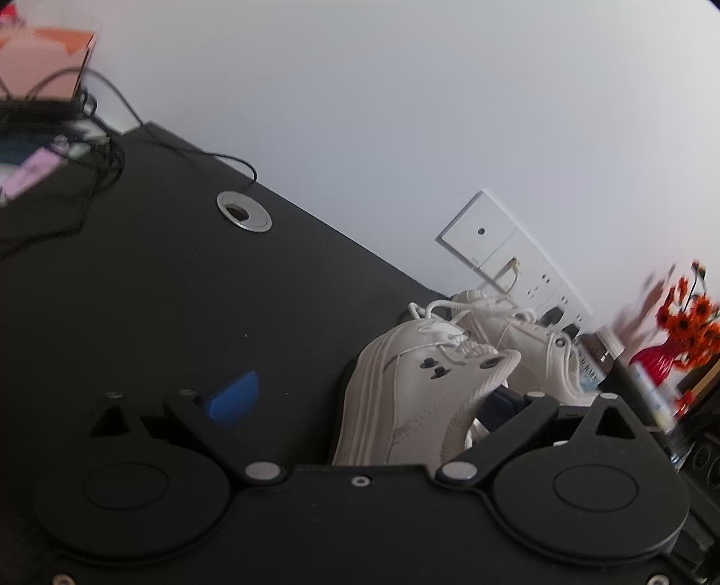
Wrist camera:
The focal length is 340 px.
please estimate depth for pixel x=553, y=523 4.0 centimetres.
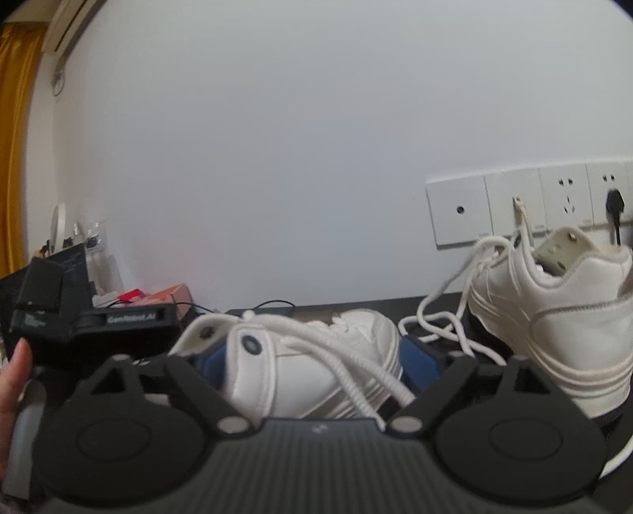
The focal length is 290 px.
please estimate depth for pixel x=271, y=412 12.1 centimetres.
